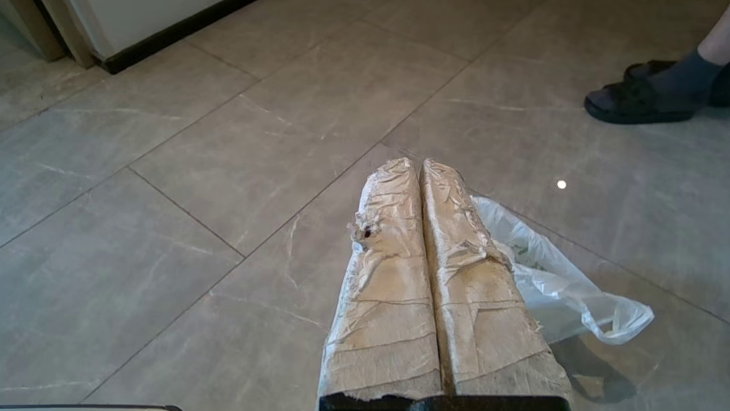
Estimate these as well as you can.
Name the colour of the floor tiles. Grey
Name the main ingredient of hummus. Chickpeas
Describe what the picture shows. A gripper with worn, tape-wrapped fingers points down over a tiled floor, with a translucent plastic bag beside it and a person's sandalled feet at the upper right.
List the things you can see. A tape-wrapped two-finger gripper, a plastic bag, a tiled floor, part of a wall with a dark baseboard, and someone's feet in socks and sandals.
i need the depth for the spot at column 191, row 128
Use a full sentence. The spot at column 191, row 128 has a depth from the camera of 117.7 cm.
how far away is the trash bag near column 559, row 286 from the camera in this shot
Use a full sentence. The photo places the trash bag near column 559, row 286 at a depth of 59.8 cm.
